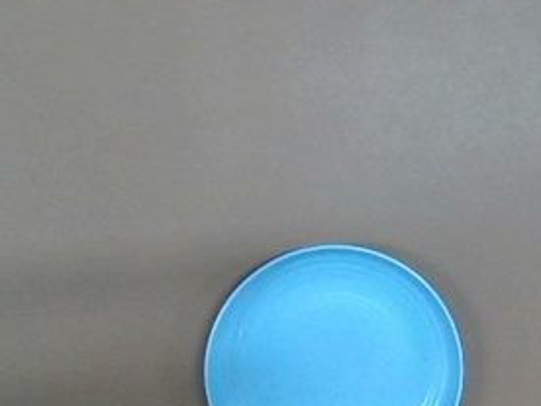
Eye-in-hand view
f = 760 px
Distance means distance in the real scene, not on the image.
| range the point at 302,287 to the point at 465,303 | 5 in |
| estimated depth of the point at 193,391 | 24 in |
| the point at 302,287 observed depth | 23 in |
